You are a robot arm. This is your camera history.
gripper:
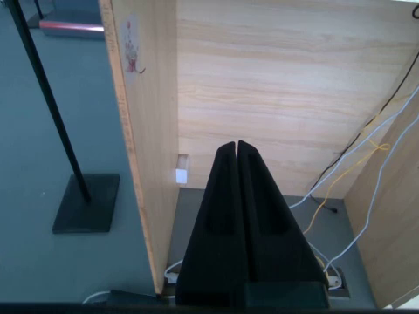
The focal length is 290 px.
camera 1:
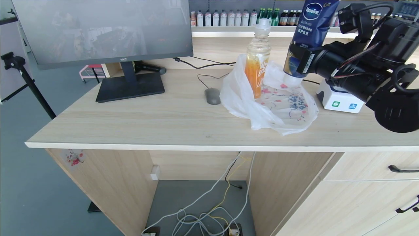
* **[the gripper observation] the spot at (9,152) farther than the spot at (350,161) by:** 17.4 cm
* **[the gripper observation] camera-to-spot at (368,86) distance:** 90.2 cm
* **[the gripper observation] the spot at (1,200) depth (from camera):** 115.0 cm
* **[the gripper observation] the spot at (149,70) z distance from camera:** 52.8 cm
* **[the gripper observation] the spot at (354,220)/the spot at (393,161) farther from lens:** The spot at (354,220)
